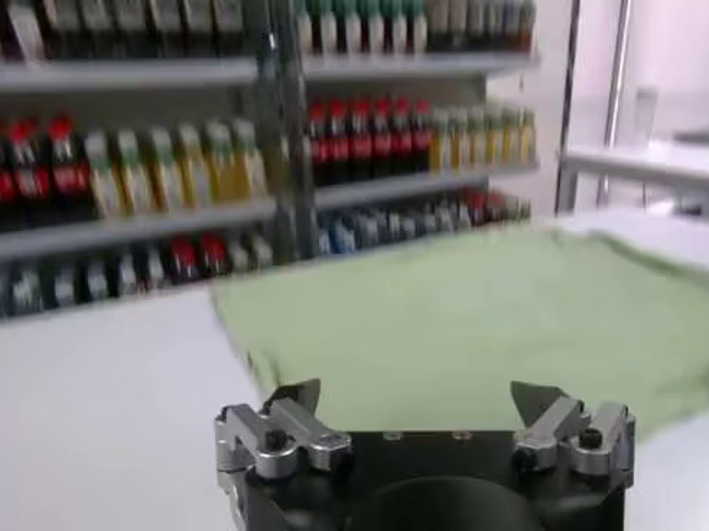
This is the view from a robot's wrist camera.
* **the spot at (44, 420)–the spot at (662, 48) distance (meters):** 3.212
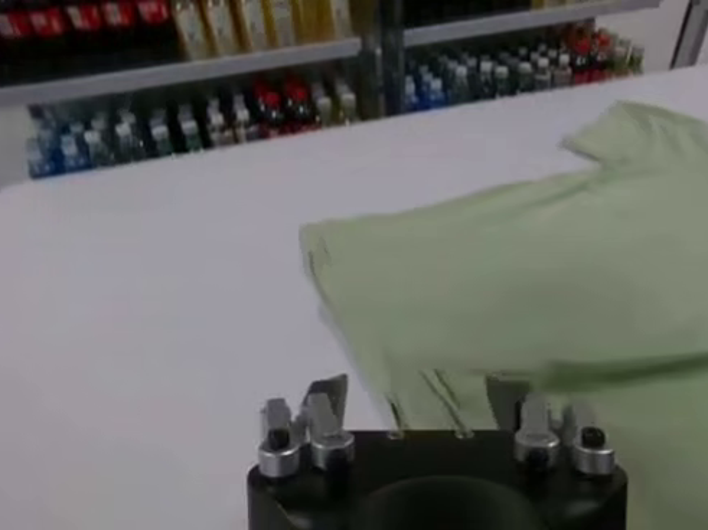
* **the spot at (343, 75)–the spot at (604, 95) distance (meters):** 0.969
